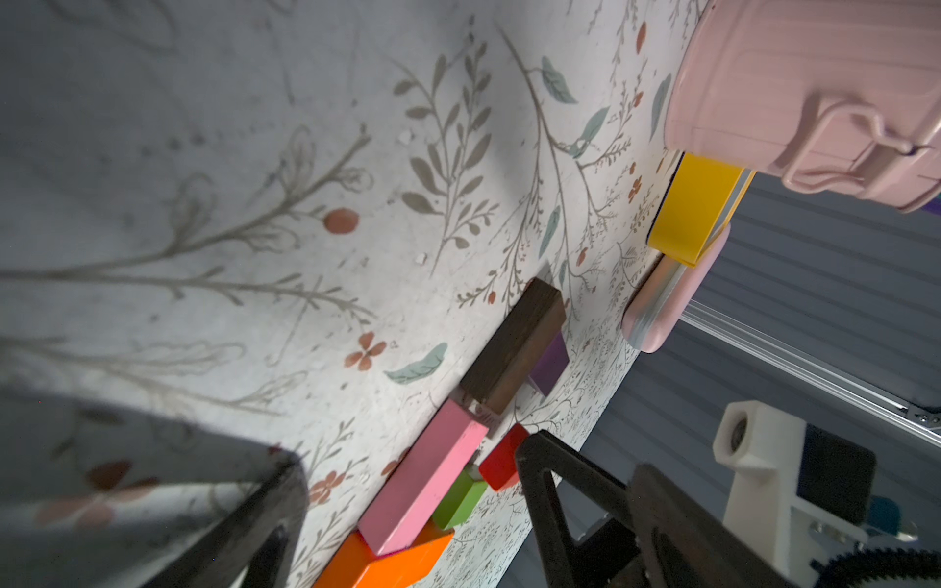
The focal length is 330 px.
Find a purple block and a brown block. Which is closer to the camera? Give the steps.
Purple block: pixel (550, 366), depth ~ 19.2 cm
Brown block: pixel (511, 354), depth ~ 14.6 cm
Comparison: 14.6 < 19.2
Answer: brown block
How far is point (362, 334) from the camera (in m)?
0.092
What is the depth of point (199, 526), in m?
0.080
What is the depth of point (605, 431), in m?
0.753
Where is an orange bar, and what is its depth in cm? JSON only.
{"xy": [354, 568], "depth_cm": 12.8}
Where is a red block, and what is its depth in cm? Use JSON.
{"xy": [501, 474], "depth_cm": 14.7}
